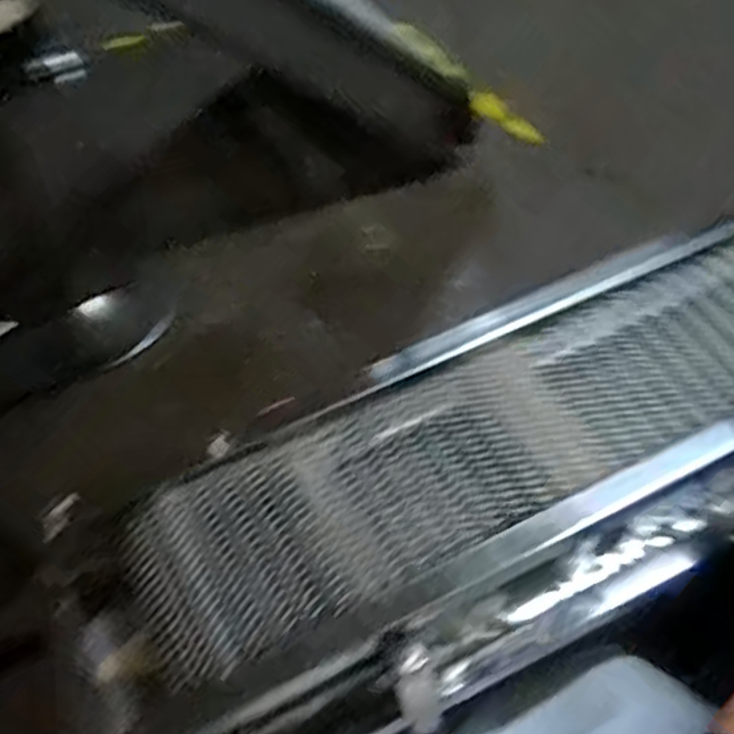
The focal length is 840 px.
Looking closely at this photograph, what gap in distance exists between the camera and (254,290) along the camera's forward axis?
192.3 centimetres

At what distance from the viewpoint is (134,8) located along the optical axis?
5.474 ft

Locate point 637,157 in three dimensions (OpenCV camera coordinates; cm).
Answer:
(68.4, -52.8, 210.4)

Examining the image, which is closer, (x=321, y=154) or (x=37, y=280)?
(x=37, y=280)

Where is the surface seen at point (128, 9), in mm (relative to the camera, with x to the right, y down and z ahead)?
(-445, -668, 1668)

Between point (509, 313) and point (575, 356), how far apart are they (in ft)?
0.26

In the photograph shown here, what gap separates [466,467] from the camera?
0.63 m

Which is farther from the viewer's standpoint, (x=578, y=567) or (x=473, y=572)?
(x=578, y=567)

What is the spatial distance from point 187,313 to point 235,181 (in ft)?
1.01

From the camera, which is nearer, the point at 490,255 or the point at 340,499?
the point at 340,499

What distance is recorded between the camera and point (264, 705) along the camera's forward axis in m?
0.55

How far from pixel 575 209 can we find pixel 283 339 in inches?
32.18

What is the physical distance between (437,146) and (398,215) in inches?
7.21

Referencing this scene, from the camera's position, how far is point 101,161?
1.75 meters

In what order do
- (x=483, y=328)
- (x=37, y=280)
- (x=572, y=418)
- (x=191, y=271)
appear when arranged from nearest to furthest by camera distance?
(x=572, y=418)
(x=483, y=328)
(x=37, y=280)
(x=191, y=271)

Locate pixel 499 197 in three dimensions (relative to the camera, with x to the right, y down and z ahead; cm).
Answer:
(32.6, -41.4, 205.8)

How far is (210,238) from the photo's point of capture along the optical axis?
6.222ft

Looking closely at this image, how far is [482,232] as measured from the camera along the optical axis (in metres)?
2.03

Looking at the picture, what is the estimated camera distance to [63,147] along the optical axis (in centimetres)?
170.7

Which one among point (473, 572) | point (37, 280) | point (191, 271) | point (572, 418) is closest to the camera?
point (473, 572)

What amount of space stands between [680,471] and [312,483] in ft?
0.91

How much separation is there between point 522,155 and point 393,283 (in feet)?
1.67

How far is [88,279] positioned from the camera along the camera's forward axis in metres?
1.79
